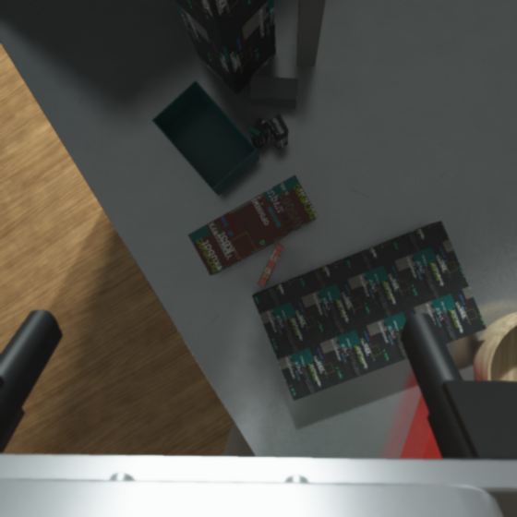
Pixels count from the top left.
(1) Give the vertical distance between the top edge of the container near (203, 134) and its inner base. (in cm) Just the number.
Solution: 4
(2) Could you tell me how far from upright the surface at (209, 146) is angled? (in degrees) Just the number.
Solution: 90
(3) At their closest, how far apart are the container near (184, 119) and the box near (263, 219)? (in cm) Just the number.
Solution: 3
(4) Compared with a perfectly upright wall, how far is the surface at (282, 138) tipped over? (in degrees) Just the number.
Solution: 1
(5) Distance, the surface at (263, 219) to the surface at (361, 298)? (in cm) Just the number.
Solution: 16
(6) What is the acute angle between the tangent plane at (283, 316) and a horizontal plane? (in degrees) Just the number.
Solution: 0
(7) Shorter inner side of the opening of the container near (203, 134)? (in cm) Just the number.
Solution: 7
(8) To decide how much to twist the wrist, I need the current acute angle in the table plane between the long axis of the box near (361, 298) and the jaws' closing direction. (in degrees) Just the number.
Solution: 22
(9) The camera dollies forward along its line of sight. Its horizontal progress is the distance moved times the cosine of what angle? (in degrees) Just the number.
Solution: 86
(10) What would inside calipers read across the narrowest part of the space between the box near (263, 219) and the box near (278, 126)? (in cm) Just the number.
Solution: 5
